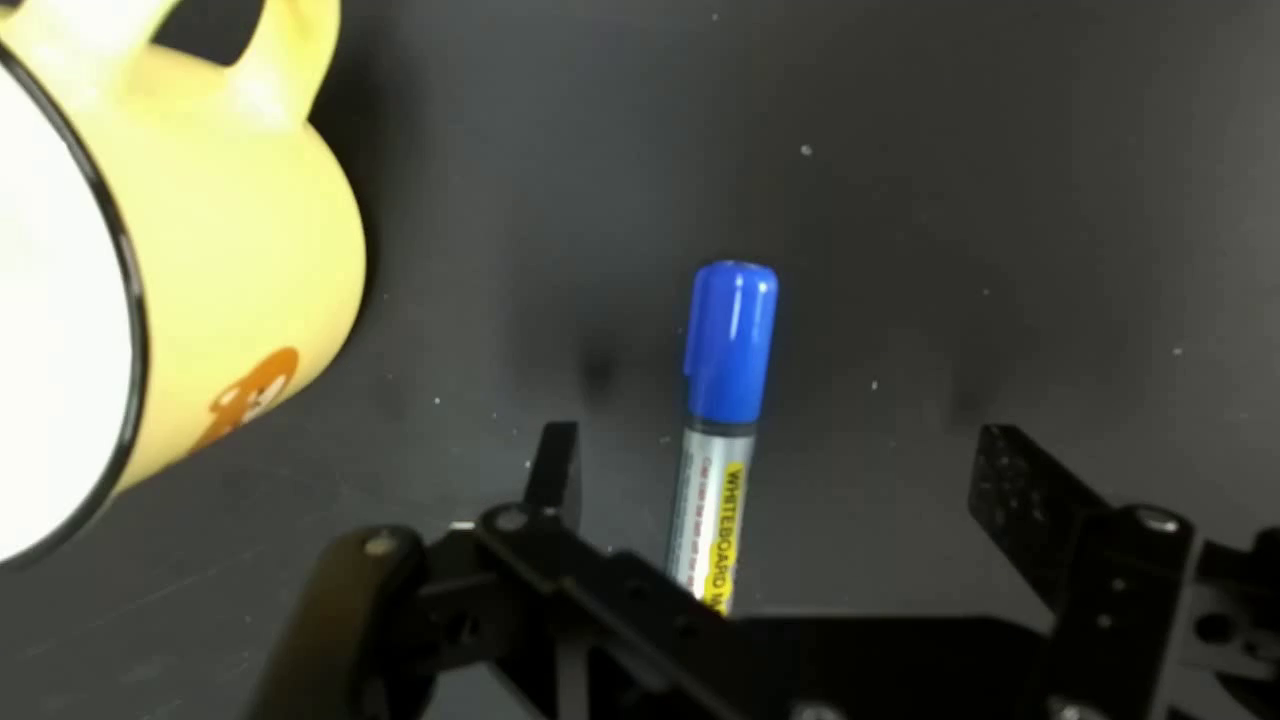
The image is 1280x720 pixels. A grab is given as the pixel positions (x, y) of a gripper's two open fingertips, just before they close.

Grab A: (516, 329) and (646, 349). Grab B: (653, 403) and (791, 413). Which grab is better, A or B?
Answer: B

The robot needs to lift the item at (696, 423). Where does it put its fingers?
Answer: [[638, 414], [798, 432]]

